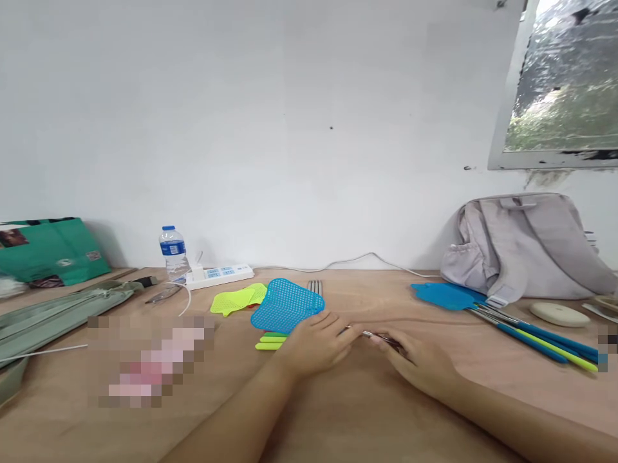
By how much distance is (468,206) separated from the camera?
655 millimetres

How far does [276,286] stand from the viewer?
0.324 m

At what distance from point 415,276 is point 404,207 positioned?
29.9 cm

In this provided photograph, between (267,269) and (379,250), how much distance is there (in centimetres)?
40.3

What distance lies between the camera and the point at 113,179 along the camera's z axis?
67.7 cm

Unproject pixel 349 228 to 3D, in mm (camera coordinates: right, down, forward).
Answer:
(136, -14, 697)

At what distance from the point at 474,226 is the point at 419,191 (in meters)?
0.207

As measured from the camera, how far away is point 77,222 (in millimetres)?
679

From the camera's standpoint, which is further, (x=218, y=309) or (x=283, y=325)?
(x=218, y=309)

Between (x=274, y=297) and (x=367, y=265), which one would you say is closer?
(x=274, y=297)

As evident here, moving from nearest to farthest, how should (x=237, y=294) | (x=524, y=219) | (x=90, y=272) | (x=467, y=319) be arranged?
(x=467, y=319) < (x=237, y=294) < (x=524, y=219) < (x=90, y=272)

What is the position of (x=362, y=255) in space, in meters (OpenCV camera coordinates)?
(0.184, 0.112, 0.720)

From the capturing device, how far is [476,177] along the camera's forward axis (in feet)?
2.147

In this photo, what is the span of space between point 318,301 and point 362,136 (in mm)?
617

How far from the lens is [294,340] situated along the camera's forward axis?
0.281 m

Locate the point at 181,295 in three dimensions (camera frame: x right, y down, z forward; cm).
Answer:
(-36.5, 24.2, 56.9)

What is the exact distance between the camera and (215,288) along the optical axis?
594 mm

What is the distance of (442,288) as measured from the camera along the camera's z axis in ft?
1.866

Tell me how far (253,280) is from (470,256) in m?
0.628

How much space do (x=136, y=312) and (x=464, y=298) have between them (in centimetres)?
79.5

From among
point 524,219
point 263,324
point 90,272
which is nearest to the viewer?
point 263,324

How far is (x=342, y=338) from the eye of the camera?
0.914 feet

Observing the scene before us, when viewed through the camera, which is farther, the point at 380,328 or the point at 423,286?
the point at 423,286
